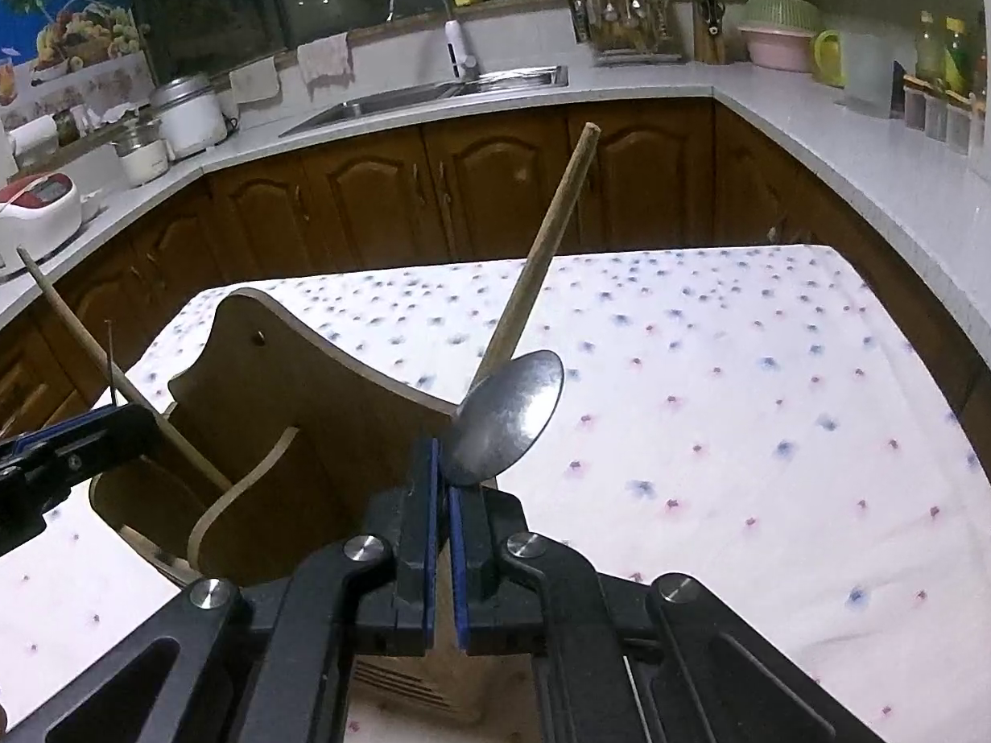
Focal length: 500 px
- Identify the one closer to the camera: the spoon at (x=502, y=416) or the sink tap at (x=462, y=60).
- The closer one is the spoon.
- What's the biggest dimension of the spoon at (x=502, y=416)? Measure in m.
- close to 0.037 m
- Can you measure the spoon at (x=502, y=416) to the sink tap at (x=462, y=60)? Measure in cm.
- 153.1 cm
